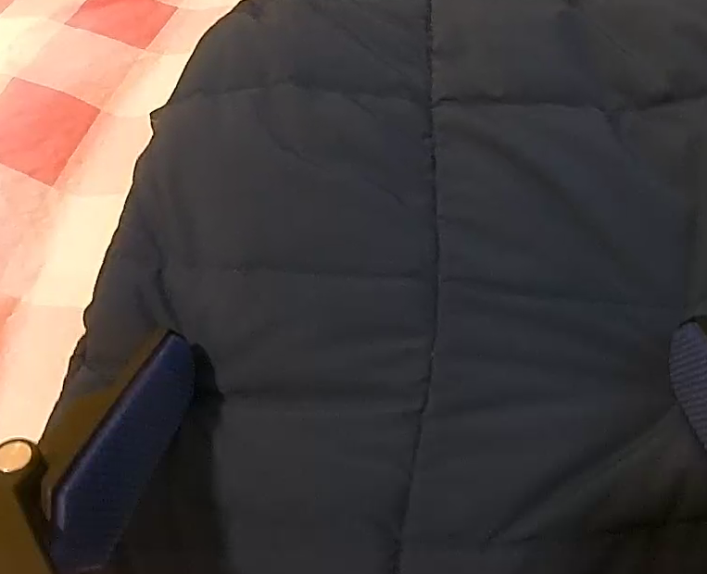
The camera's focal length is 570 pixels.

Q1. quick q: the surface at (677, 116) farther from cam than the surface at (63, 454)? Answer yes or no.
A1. yes

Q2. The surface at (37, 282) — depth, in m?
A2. Somewhere near 0.199 metres.

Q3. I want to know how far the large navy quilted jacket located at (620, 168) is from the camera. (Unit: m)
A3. Maybe 0.116 metres.

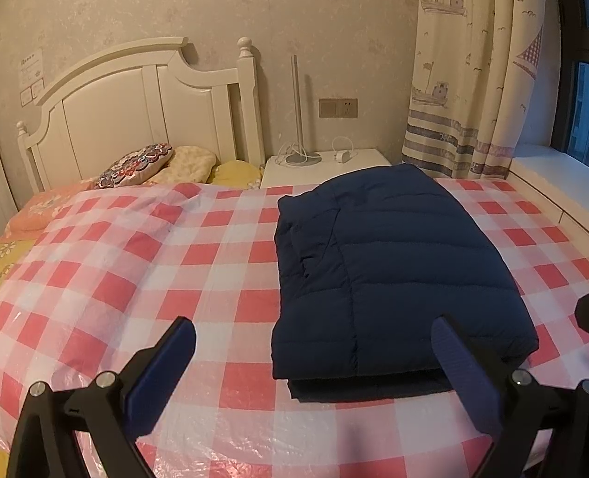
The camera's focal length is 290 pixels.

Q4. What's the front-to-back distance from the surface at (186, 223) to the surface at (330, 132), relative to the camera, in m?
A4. It's 0.703 metres deeper.

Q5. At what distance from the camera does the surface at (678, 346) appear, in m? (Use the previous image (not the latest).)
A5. About 0.099 metres.

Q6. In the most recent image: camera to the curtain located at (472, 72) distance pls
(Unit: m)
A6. It's roughly 0.624 metres from the lens.

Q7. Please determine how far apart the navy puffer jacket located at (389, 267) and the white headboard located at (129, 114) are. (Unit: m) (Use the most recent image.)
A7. Just about 1.373 metres.

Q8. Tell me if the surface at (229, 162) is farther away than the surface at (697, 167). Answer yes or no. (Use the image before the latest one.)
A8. yes

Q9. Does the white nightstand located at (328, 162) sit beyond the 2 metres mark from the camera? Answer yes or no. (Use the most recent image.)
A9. no

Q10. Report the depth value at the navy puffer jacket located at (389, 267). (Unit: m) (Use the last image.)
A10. Close to 0.239 metres.

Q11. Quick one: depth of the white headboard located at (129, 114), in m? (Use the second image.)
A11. It's about 1.103 metres away.

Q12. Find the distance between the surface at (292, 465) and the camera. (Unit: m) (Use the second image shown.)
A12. About 0.188 metres.

